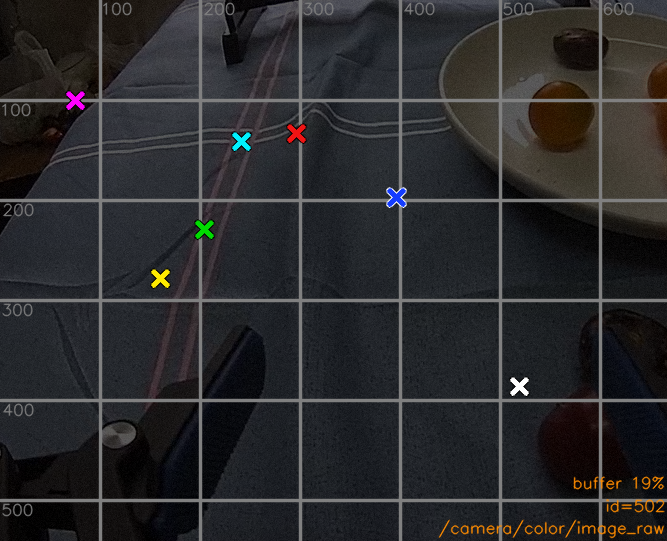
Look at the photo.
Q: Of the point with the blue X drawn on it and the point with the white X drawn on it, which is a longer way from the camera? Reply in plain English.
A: Of the point with the blue X drawn on it and the point with the white X drawn on it, the more distant from the viewpoint is the point with the blue X drawn on it.
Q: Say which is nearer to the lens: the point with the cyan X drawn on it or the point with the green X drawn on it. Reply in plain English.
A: Between the point with the cyan X drawn on it and the point with the green X drawn on it, the one more in the foreground is the point with the green X drawn on it.
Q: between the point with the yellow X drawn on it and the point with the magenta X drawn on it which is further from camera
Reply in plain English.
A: Between the point with the magenta X drawn on it and the point with the yellow X drawn on it, the one that lies farther from the camera is the point with the magenta X drawn on it.
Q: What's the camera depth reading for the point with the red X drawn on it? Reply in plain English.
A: Relative to the camera, the point with the red X drawn on it sits at a depth of 313 millimeters.
